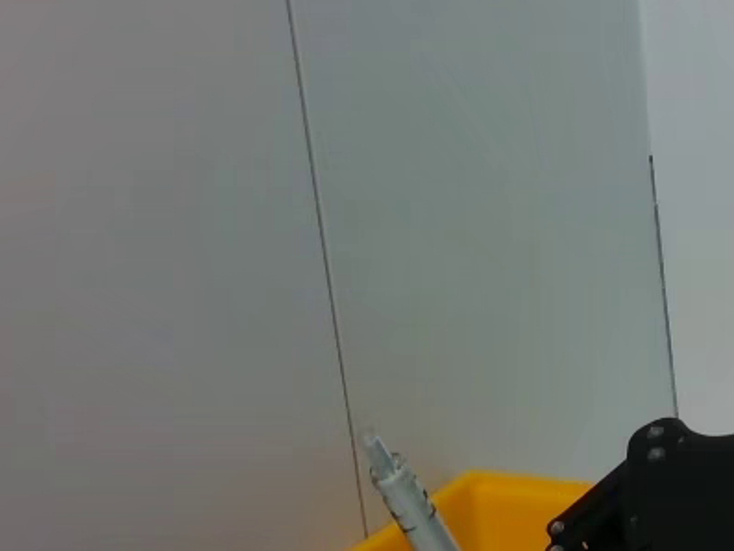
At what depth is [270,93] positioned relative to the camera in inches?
18.03

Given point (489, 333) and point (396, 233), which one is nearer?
point (396, 233)

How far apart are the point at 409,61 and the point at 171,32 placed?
162 mm

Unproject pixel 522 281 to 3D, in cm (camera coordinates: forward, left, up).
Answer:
(64.3, -8.9, -0.4)

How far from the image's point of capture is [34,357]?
0.361m

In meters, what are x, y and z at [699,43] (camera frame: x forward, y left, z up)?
(0.772, -0.229, 0.160)

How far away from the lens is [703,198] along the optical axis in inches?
31.44

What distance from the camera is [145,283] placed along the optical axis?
0.400 meters

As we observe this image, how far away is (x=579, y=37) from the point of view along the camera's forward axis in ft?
2.329

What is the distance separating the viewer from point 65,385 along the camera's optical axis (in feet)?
1.218

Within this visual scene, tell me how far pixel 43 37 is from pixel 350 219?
0.176m

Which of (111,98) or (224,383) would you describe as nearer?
(111,98)

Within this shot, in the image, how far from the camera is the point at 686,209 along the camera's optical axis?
80.7 centimetres

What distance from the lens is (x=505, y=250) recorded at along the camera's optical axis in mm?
626

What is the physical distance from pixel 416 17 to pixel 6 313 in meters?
0.277

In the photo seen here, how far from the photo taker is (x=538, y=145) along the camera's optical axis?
66.2 cm

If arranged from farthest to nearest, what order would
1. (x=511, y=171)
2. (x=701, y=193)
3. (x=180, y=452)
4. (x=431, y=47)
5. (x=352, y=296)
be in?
(x=701, y=193)
(x=511, y=171)
(x=431, y=47)
(x=352, y=296)
(x=180, y=452)

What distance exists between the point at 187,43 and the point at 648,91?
1.532ft

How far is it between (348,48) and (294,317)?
125 mm

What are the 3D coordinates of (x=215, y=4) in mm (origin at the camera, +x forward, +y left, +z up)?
(431, 58, 103)

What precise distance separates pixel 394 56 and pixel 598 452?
32.4cm

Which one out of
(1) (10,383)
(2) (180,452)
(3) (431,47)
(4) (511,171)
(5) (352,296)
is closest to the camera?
(1) (10,383)

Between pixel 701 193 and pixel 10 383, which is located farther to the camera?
pixel 701 193
